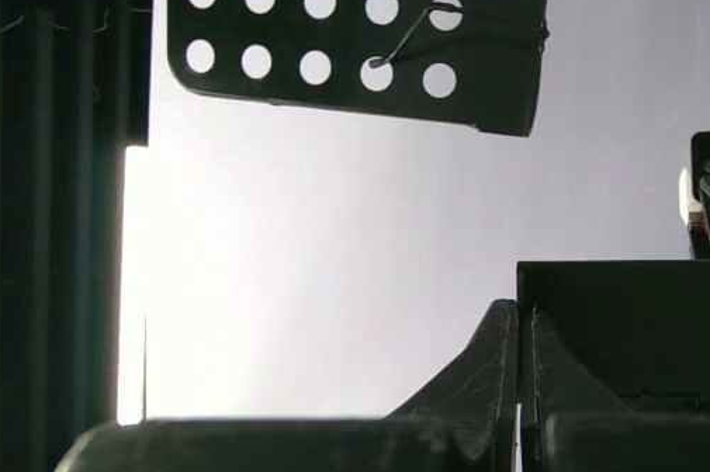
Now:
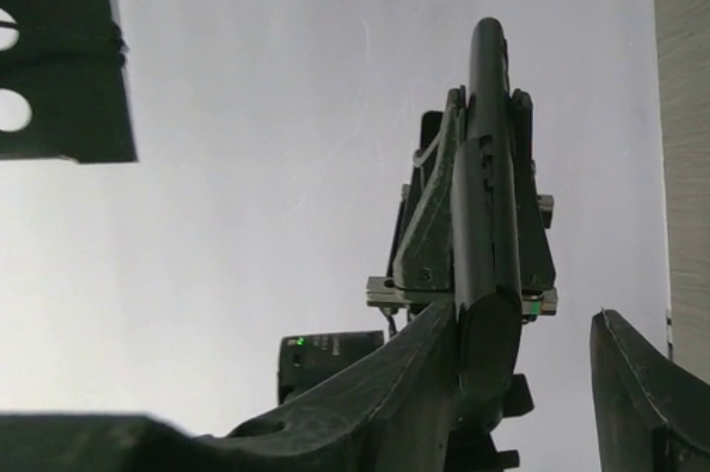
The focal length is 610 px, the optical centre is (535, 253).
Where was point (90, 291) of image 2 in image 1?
[418, 231]
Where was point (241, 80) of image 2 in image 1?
[575, 66]
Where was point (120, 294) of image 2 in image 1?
[439, 239]
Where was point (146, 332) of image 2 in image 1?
[452, 276]
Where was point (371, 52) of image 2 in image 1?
[700, 53]
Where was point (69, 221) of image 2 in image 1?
[415, 170]
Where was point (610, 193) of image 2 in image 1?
out of view
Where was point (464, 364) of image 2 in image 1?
moved
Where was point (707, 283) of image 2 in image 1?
out of view
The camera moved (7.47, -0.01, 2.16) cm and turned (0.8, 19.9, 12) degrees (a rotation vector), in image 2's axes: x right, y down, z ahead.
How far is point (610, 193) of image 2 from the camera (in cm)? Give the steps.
In image 1: out of view, so can't triangulate
Depth: about 73.0 cm
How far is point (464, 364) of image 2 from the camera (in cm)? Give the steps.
In image 1: it moved, so can't triangulate
Depth: about 14.6 cm
